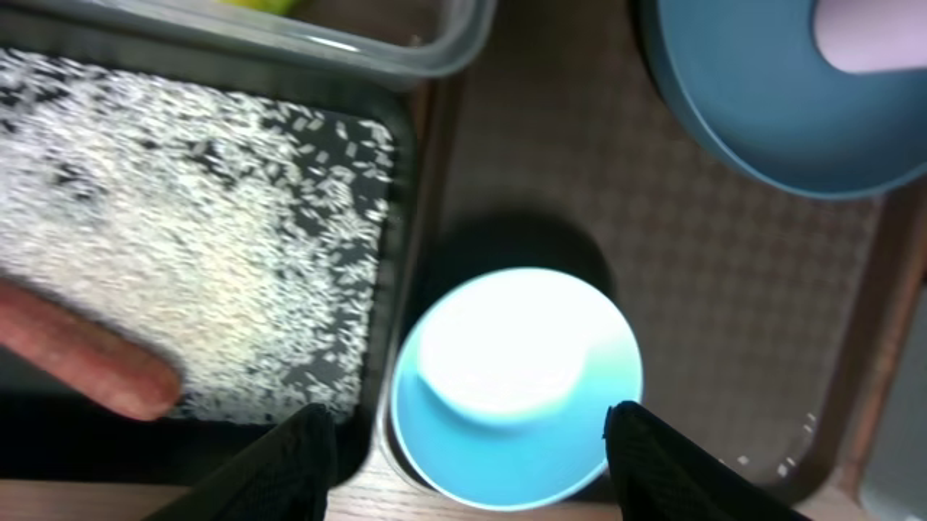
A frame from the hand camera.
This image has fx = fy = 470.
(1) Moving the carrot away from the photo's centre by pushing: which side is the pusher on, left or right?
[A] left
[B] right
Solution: [B] right
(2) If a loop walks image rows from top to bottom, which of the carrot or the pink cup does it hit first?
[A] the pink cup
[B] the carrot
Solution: [A] the pink cup
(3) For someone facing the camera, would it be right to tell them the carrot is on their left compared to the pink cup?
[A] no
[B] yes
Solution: [A] no
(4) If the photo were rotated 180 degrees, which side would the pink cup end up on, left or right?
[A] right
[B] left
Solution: [B] left
